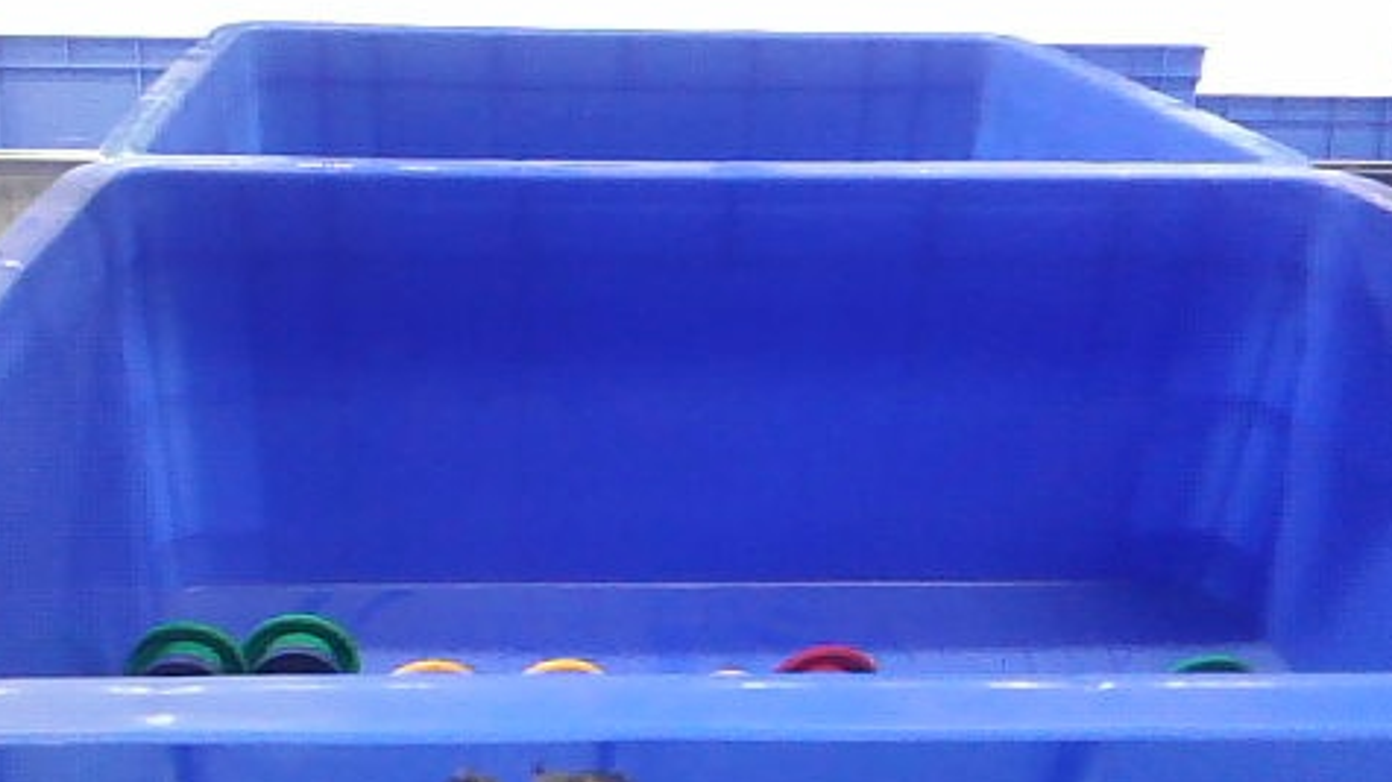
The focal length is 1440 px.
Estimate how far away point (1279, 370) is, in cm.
50.0
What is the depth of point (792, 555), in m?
0.535
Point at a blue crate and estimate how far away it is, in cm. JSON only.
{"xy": [341, 92], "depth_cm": 75.1}
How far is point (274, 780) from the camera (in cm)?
20.4
